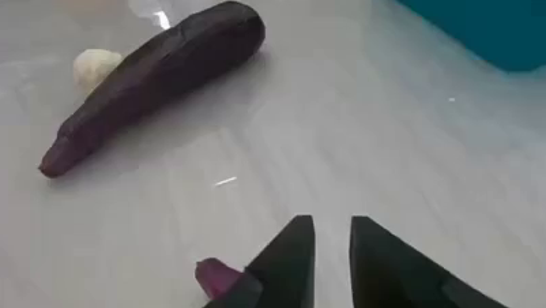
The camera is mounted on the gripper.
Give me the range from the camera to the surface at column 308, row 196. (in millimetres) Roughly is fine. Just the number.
219
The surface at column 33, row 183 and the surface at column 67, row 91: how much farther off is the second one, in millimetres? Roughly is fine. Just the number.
59
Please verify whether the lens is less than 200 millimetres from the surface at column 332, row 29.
no
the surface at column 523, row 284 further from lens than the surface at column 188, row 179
no
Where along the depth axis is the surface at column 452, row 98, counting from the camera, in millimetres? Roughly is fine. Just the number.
263
